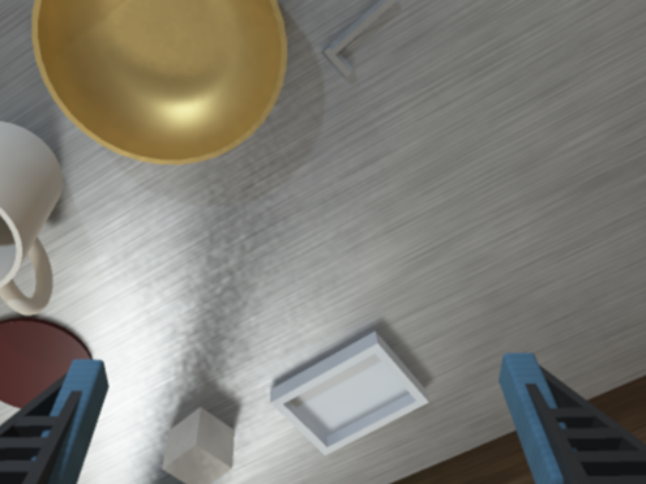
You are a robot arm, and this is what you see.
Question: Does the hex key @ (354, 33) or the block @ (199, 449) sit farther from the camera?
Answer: block

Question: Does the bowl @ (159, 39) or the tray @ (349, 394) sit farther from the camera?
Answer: tray

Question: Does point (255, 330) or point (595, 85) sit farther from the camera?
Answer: point (255, 330)

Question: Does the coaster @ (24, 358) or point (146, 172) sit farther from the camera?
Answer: coaster @ (24, 358)

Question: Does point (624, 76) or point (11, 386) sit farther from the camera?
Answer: point (11, 386)

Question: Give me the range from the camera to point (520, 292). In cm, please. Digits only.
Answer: 48

